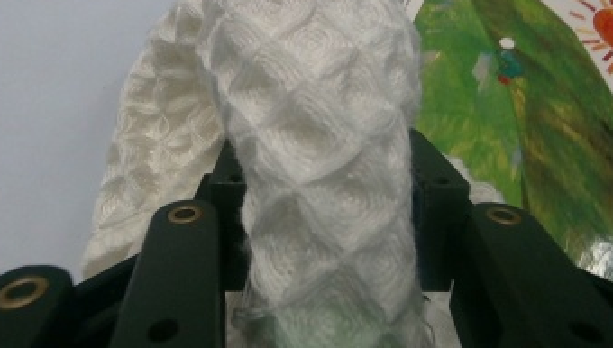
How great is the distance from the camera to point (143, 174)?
0.337 ft

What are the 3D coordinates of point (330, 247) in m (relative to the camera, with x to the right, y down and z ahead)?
(0.004, 0.012, 0.062)

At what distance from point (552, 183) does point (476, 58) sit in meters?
0.05

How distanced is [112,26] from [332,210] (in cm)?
13.7

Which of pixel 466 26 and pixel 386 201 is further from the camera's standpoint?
pixel 466 26

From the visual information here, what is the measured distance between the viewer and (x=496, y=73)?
0.14 m

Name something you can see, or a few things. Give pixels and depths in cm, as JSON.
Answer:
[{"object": "white quilted cloth", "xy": [312, 125], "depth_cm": 6.5}]

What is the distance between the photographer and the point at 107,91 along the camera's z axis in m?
0.14

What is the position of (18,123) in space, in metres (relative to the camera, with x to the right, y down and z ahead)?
(-0.102, -0.018, 0.134)

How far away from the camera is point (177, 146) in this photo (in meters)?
0.11

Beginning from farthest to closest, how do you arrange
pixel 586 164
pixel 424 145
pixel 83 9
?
pixel 83 9 → pixel 586 164 → pixel 424 145

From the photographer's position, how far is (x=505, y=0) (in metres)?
0.15

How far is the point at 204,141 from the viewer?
10.7 centimetres

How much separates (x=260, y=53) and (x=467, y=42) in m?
0.10

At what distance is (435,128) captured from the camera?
0.420ft

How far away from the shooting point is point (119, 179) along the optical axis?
0.332 feet

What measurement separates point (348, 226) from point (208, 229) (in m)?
0.03

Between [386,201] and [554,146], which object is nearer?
[386,201]
